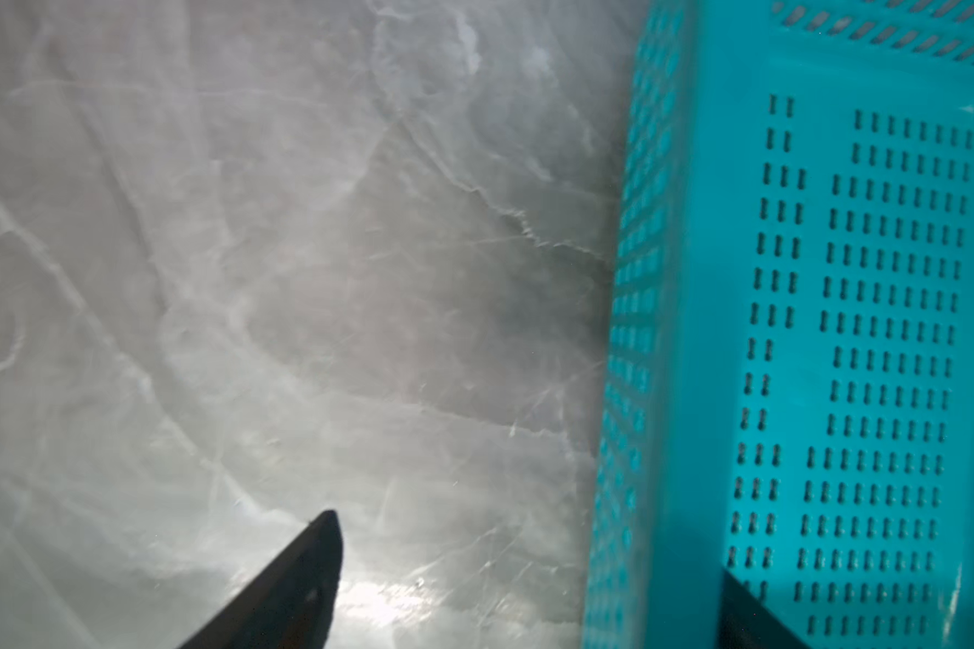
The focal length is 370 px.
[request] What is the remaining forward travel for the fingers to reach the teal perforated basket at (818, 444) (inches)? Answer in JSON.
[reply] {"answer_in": 2.4}
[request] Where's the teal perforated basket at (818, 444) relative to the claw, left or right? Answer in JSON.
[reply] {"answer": "right"}
